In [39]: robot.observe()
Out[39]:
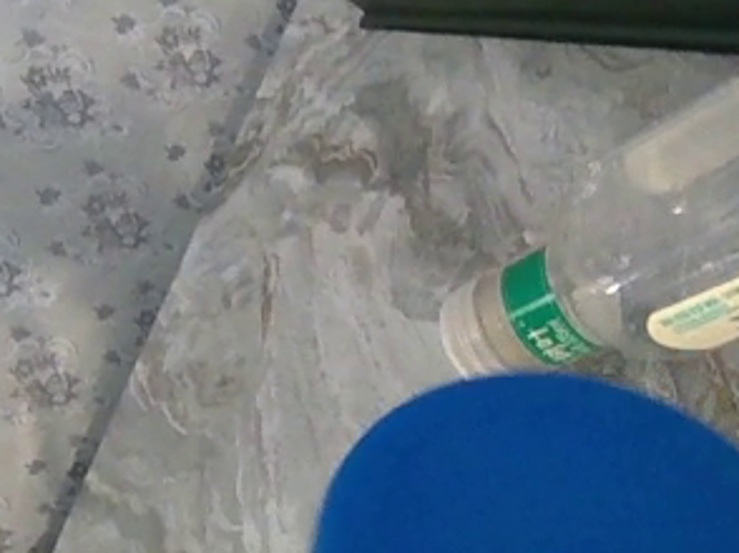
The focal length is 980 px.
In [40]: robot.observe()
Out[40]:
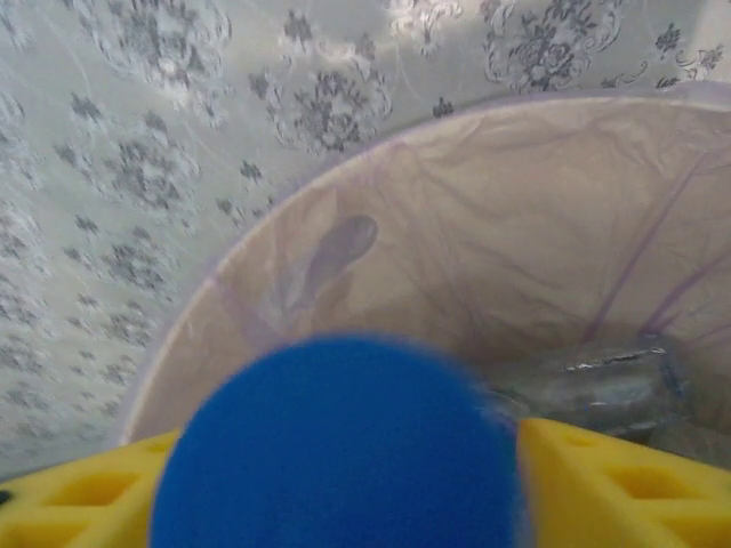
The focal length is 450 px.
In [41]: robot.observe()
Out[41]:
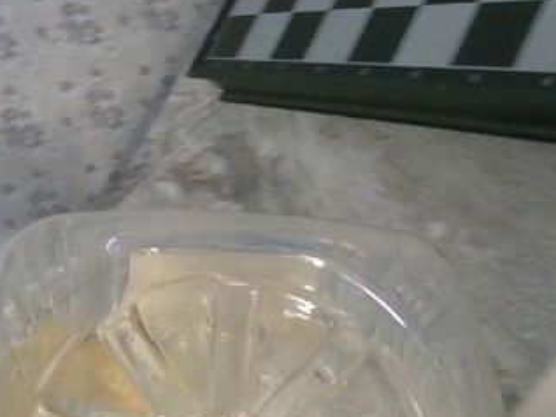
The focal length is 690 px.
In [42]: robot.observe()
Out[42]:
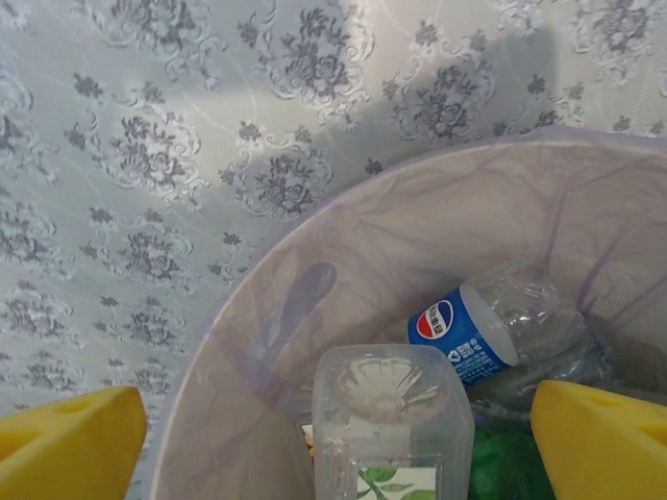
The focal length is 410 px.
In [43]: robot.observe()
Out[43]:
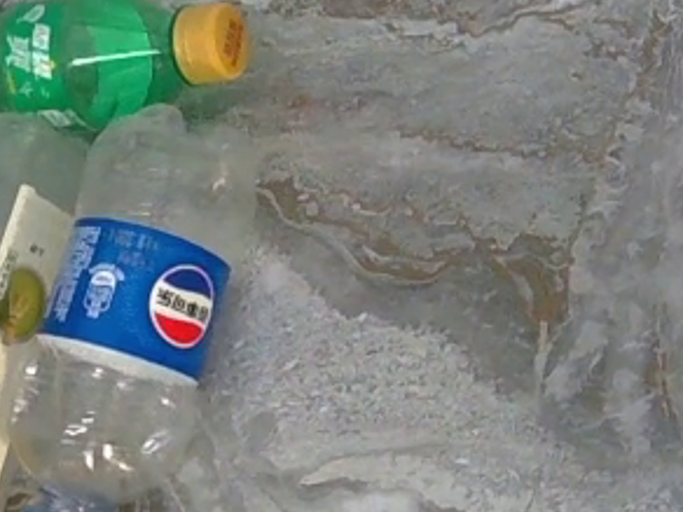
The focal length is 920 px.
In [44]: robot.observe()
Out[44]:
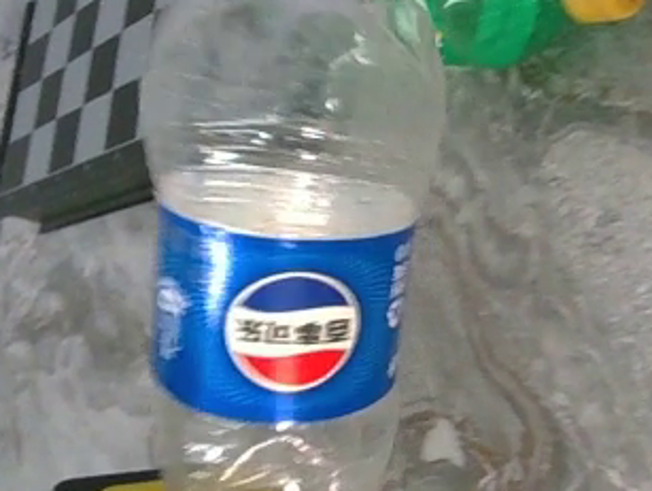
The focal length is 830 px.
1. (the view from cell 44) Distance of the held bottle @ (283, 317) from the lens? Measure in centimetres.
17.1 cm
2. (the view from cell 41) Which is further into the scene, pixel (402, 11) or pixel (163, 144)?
pixel (163, 144)
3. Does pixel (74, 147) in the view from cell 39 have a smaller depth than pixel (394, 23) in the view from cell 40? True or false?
false
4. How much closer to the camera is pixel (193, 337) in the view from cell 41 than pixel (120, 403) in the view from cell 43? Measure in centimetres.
20.3 cm
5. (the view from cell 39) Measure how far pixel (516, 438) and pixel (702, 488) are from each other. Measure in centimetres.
1.4 cm
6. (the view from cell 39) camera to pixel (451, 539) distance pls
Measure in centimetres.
7.0 cm
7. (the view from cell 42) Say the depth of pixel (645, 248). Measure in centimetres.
19.5 cm
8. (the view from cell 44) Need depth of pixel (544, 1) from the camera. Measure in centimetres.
27.7 cm
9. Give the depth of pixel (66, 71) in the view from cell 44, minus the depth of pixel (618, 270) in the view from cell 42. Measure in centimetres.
37.6 cm
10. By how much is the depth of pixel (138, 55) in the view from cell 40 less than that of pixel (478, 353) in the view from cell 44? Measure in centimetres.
10.9 cm
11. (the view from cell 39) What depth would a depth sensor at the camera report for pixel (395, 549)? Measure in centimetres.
6.9 cm
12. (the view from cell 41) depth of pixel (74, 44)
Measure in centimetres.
65.1 cm
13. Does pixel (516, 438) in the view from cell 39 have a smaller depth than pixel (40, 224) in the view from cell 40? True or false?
true
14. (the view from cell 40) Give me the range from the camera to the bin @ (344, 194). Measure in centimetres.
20.4 cm
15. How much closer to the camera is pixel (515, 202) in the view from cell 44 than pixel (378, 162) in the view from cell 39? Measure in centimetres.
16.6 cm
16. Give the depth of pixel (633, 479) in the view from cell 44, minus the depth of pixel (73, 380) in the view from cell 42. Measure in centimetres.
-12.6 cm
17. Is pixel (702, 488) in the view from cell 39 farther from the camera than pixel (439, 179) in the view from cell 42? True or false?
false
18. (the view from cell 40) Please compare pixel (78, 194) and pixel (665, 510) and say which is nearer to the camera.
pixel (665, 510)
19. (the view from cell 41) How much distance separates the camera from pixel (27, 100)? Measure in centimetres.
63.5 cm
